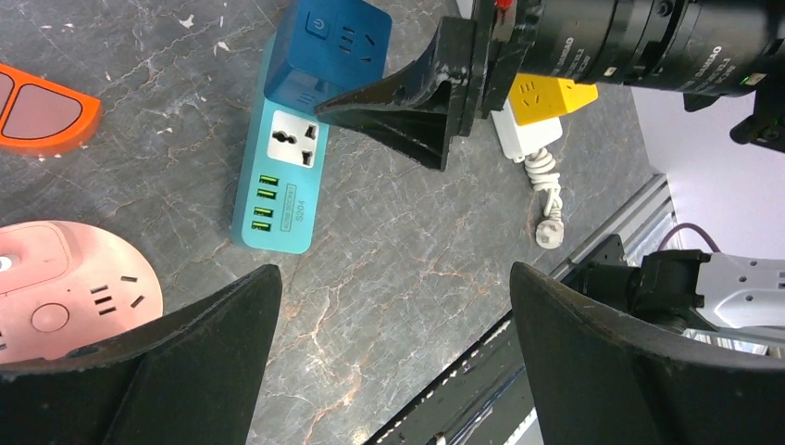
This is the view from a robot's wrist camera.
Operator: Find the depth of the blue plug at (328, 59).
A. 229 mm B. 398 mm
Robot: A. 229 mm
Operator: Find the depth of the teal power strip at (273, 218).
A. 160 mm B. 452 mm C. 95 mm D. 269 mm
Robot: D. 269 mm
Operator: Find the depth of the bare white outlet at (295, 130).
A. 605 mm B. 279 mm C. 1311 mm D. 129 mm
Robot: B. 279 mm
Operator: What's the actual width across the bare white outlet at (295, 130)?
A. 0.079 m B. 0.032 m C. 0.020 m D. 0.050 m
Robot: B. 0.032 m
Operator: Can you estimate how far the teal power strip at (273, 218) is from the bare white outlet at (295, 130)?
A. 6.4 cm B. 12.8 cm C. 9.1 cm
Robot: A. 6.4 cm
